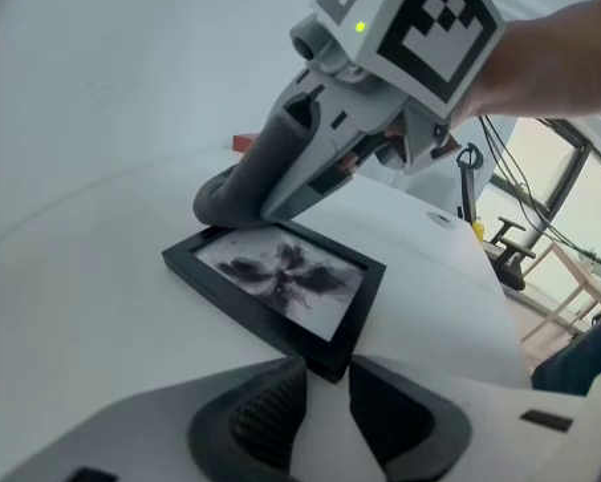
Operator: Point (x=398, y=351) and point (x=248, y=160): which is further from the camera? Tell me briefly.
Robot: I think point (x=248, y=160).
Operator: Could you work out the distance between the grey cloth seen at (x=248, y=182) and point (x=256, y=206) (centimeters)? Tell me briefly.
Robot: Around 2.0 centimeters.
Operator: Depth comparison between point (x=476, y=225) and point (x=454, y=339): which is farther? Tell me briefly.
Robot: That would be point (x=476, y=225).
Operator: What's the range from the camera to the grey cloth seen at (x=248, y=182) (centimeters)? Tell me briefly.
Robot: 14.4 centimeters from the camera.
